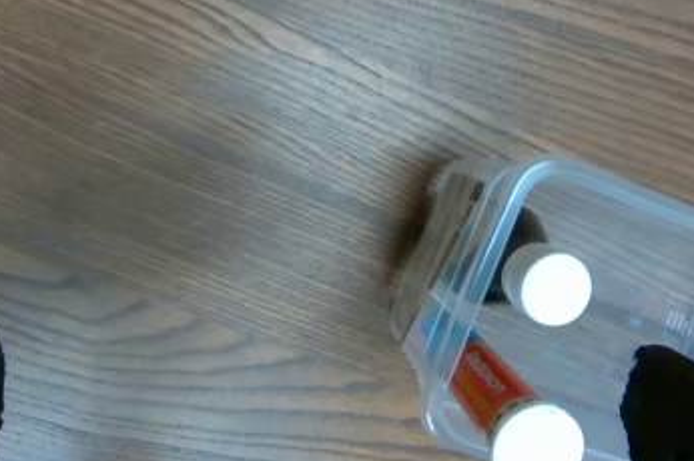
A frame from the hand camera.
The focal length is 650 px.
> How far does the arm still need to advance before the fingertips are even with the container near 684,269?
around 0.250 m
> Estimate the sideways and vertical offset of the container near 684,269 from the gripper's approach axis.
0.228 m to the right, 0.174 m down
